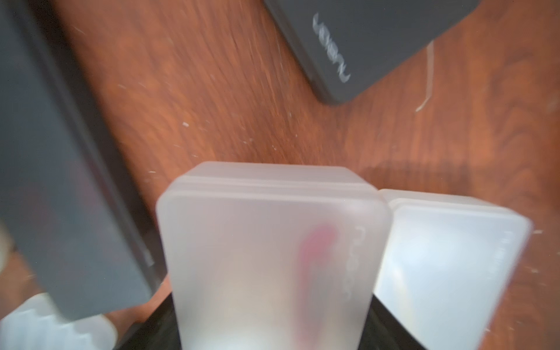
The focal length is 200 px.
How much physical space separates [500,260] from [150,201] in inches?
8.56

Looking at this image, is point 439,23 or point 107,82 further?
point 107,82

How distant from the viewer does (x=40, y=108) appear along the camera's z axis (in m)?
0.10

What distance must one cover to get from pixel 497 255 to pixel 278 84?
15.7 centimetres

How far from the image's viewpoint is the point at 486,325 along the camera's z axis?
127 millimetres

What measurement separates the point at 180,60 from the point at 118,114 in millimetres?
50

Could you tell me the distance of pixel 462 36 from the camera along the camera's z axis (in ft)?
0.36

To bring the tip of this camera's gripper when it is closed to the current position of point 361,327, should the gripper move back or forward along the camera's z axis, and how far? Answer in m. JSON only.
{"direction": "back", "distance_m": 0.033}

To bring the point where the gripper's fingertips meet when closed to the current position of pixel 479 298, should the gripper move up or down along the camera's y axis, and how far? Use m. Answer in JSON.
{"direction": "down", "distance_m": 0.023}

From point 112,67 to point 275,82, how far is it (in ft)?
0.31

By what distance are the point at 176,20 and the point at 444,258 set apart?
19.9 centimetres

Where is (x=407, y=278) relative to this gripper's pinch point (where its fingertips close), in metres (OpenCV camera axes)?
(0.084, 0.010, 0.025)

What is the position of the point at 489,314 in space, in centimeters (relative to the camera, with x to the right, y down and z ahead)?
(13.9, 8.4, 12.4)

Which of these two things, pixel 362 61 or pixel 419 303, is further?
pixel 419 303

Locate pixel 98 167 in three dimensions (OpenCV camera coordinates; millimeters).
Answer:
(-95, -2, 109)

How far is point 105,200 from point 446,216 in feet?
0.64

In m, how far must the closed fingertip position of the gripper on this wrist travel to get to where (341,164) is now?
0.08

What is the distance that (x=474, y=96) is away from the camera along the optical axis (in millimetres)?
115

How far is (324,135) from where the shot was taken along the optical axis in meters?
0.12

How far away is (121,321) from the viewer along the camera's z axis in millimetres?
157

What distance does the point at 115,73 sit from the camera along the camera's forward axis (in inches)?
4.52

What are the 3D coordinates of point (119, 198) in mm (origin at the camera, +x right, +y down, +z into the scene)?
(-88, 14, 114)

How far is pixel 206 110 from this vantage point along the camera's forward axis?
0.387ft

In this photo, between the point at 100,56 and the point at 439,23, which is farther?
the point at 100,56

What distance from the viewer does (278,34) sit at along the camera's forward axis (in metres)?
0.11
